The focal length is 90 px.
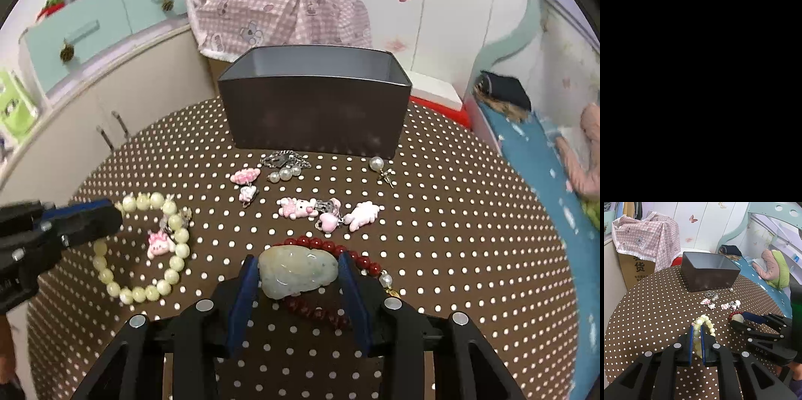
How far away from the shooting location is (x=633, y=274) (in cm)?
69.9

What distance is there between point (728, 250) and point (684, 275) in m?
1.276

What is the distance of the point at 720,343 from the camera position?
16.2 centimetres

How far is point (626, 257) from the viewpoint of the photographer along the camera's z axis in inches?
21.63

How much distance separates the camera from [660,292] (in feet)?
0.669

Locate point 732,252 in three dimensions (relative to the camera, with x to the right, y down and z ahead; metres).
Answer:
(0.444, -0.737, 1.246)

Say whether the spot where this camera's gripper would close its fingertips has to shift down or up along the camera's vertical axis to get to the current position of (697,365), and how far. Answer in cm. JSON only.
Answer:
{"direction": "down", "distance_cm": 6.4}

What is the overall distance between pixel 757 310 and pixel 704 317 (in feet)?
0.653

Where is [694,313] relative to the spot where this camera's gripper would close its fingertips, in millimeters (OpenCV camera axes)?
(-10, -14, 62)

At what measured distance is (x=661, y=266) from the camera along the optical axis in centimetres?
62.2

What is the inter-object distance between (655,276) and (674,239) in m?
0.935

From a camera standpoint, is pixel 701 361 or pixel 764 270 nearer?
pixel 701 361

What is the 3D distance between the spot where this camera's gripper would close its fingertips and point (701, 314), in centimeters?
6.6

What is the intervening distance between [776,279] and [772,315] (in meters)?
1.381

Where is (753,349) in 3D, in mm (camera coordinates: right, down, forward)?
(72, 66, 105)

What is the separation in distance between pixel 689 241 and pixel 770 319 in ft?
4.908

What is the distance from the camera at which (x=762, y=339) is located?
118 mm

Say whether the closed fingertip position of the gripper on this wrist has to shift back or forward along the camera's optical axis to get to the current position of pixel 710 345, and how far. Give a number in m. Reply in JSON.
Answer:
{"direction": "back", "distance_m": 0.053}

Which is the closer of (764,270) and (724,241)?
(764,270)

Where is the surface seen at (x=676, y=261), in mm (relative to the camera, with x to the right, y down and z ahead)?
(-336, -506, 1106)

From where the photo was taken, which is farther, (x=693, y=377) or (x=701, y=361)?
(x=701, y=361)

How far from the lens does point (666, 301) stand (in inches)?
7.52

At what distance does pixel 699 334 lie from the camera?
0.384ft

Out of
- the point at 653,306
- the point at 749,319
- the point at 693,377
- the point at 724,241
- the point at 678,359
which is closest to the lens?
the point at 678,359

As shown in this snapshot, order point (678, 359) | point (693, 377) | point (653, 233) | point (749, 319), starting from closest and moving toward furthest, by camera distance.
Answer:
point (678, 359) < point (693, 377) < point (749, 319) < point (653, 233)

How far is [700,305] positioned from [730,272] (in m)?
0.114

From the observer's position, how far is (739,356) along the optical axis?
0.202 ft
